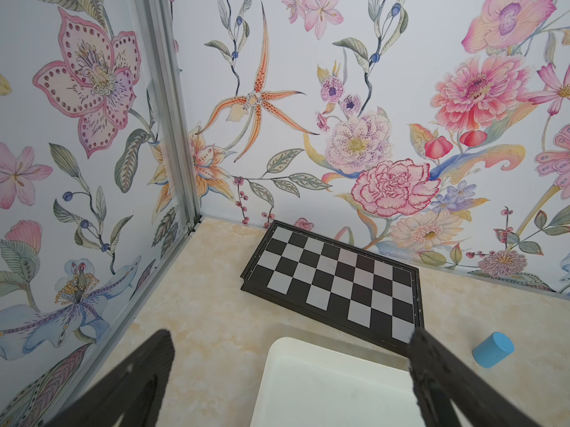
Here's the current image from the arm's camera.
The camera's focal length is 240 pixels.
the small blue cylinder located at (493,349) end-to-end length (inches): 2.4
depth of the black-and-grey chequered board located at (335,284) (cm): 43.5
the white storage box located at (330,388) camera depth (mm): 344
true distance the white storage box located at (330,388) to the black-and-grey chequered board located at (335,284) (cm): 14.7
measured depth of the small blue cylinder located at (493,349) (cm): 37.2
